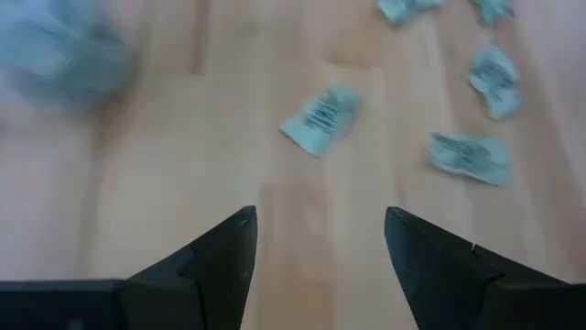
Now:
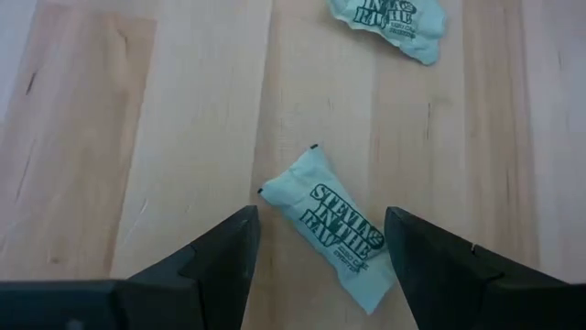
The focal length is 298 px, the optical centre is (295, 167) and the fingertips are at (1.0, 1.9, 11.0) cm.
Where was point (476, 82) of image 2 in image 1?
[539, 191]
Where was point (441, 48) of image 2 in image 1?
[508, 172]
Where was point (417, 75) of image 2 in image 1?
[496, 194]
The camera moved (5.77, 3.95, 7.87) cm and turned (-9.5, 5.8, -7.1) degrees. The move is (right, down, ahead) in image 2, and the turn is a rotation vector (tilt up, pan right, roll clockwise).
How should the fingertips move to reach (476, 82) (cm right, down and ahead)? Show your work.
Same point in image 1: (539, 191)
Lens distortion: small
With the camera's turn undone = (539, 191) rotated by (9.5, -5.8, 7.1) degrees = (489, 168)
Shift in y = 168 − 82 = 86 px
Pixels from centre = 168 − 167 = 1 px
Depth = (focal length × move down − pixels from centre × move ahead) / shift = (298 × 3.95 − 1 × 7.87) / 86 = (1177.1 − 7.87) / 86 = 1169.23 / 86 = 13.6 cm
Right of the camera ≈ 8.4 cm
Down from the camera ≈ -4.0 cm
From the fingertips = (right, down, depth) − fingertips = (8.4, -4.0, 13.6) − (1.0, 1.9, 11.0) = (7.4, -5.9, 2.6) cm
If I closed now, would that point be between the fingertips? no
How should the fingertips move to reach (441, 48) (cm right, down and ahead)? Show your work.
Same point in image 1: (508, 172)
Lens distortion: small
With the camera's turn undone = (508, 172) rotated by (9.5, -5.8, 7.1) degrees = (467, 147)
Shift in y = 147 − 48 = 99 px
Pixels from centre = 147 − 167 = -20 px
Depth = (focal length × move down − pixels from centre × move ahead) / shift = (298 × 3.95 − (-20) × 7.87) / 99 = (1177.1 − (-157.4)) / 99 = 1334.5 / 99 = 13.5 cm
Right of the camera = (x − centre x) × depth / focal length = (441 − 295) × 13.5 / 298 = 6.6 cm
Down from the camera = (y − centre y) × depth / focal length = (48 − 167) × 13.5 / 298 = -5.4 cm
From the fingertips = (right, down, depth) − fingertips = (6.6, -5.4, 13.5) − (1.0, 1.9, 11.0) = (5.6, -7.3, 2.5) cm
If I closed now, would that point be between the fingertips? no
